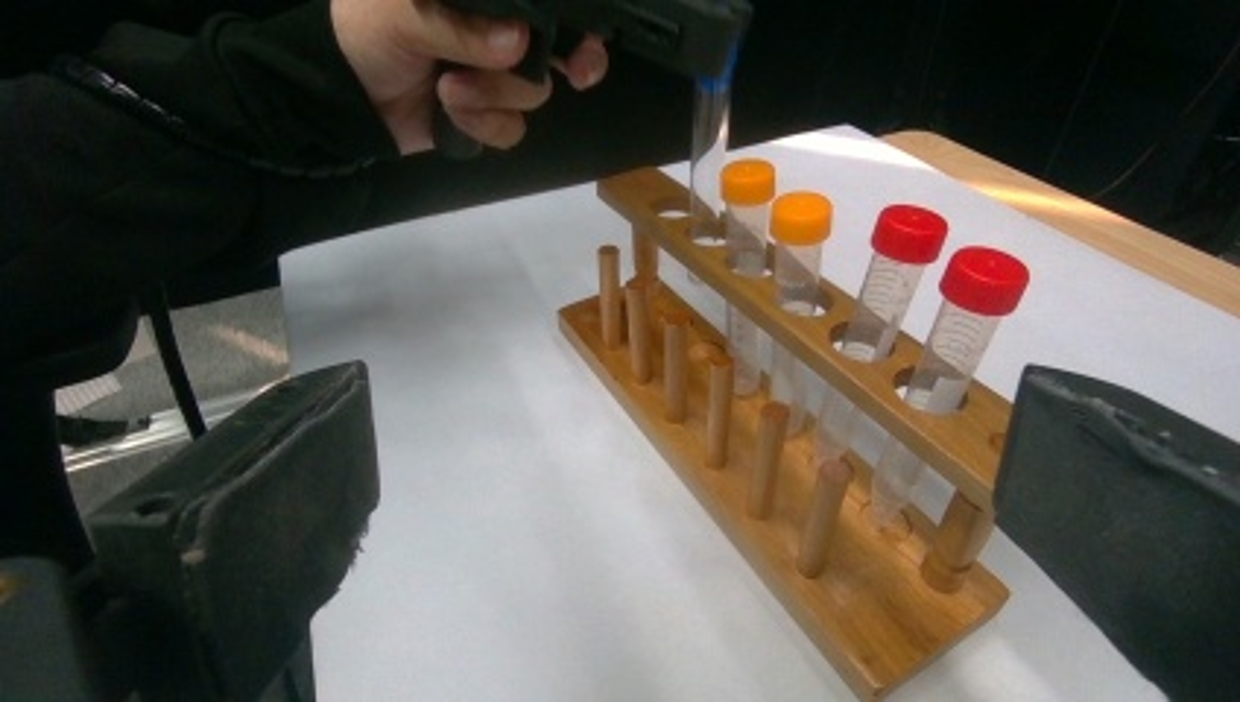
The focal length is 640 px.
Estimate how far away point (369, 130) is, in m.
0.298
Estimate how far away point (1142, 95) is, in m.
1.183
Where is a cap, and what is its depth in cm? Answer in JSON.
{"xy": [984, 285], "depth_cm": 17.3}
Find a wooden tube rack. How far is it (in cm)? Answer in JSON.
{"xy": [896, 592], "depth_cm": 22.7}
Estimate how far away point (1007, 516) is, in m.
0.082
